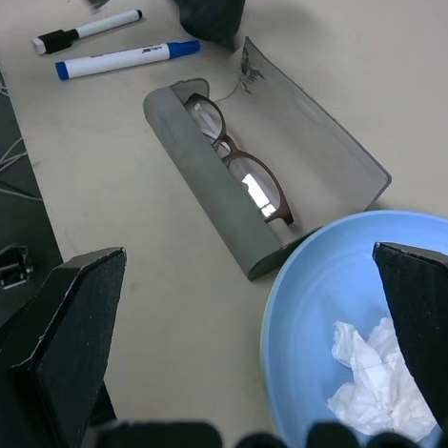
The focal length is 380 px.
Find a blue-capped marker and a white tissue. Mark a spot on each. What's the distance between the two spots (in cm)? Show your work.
Blue-capped marker: pixel (71, 69), depth ≈ 29.7 cm
White tissue: pixel (383, 400), depth ≈ 16.7 cm
Difference across the image ≈ 27.5 cm
Depth difference = 29.7 − 16.7 = 13.0 cm
Total distance = √(difference across the image² + depth difference²) = √(27.5² + 13.0²) = 30.4 cm
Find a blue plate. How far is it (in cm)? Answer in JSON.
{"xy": [328, 283], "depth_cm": 21.0}
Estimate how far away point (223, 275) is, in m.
0.221
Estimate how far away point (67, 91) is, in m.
0.295
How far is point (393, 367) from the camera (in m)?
0.169
